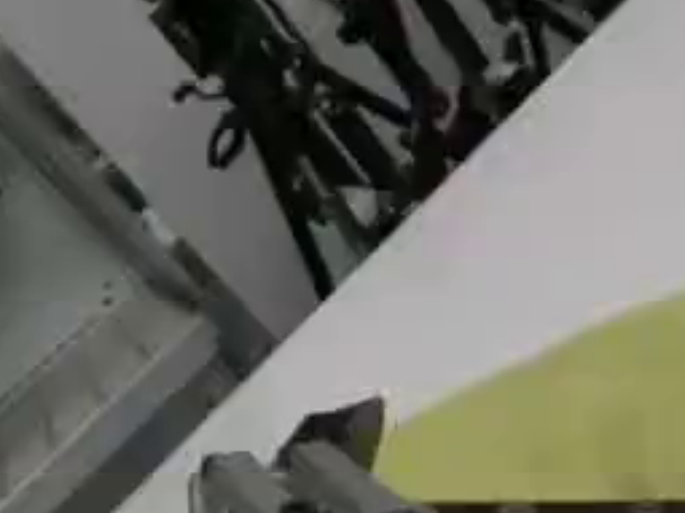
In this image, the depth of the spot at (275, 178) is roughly 121 cm.
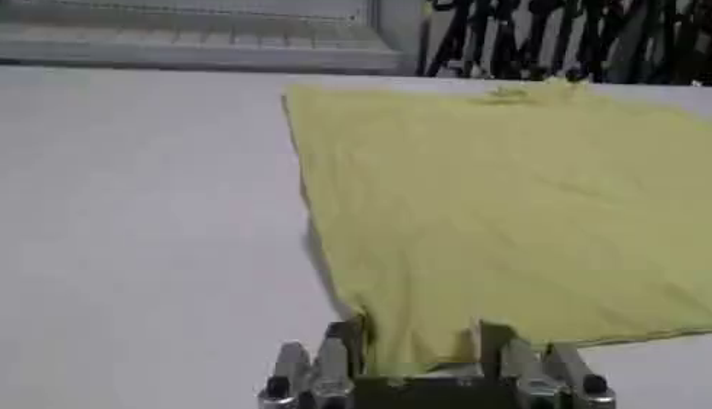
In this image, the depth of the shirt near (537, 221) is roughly 33 cm.
